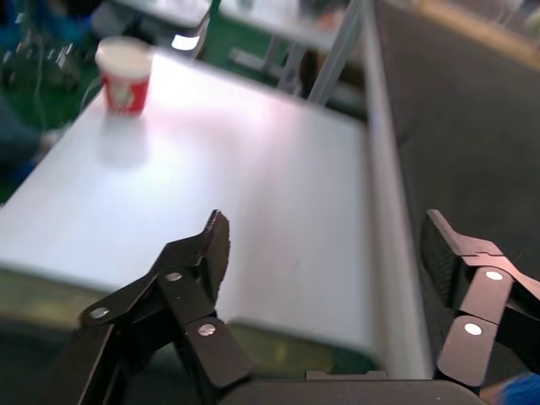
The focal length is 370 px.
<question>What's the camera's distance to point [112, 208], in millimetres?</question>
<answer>502 mm.</answer>
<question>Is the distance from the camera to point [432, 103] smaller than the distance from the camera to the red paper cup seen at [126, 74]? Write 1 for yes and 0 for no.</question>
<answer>1</answer>
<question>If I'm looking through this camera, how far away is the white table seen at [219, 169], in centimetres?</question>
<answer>59.4 cm.</answer>
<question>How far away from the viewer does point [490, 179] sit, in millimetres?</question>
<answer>423 mm.</answer>
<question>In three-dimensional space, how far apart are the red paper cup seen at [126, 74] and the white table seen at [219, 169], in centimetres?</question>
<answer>19.9 cm.</answer>
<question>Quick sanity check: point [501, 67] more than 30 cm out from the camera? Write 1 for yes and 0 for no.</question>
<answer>1</answer>
